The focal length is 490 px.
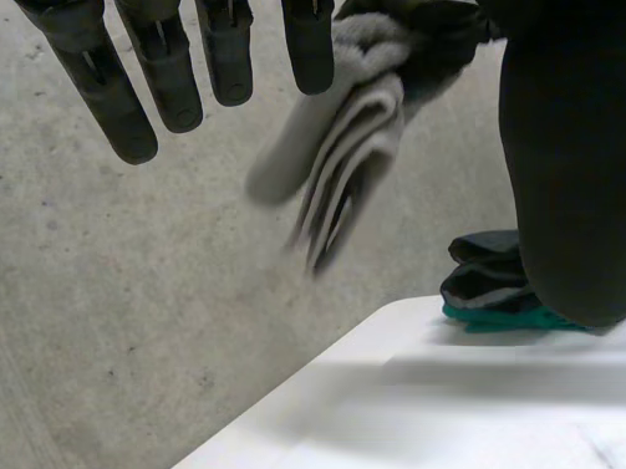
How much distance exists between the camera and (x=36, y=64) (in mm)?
633

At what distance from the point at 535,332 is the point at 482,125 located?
3.166 feet

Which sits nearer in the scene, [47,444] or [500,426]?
[500,426]

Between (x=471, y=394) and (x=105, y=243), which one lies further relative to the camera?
(x=105, y=243)

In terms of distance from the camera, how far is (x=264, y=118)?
2.880 ft

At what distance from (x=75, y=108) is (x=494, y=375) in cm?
62.6

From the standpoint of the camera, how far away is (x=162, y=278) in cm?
69.2

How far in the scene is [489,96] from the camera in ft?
4.94

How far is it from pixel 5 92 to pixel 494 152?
1.26 meters

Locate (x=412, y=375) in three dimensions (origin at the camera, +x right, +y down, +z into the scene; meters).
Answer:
(0.129, 0.183, 0.628)

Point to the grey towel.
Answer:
[341, 159]

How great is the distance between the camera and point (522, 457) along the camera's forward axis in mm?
399

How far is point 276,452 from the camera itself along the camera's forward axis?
0.57 m

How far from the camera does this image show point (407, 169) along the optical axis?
1.14 m

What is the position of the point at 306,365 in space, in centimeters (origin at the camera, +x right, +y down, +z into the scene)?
(-1.1, 22.5, 83.5)

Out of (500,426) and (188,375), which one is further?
(188,375)

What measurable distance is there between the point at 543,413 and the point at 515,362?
0.11m

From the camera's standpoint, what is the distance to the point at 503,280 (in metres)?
0.60
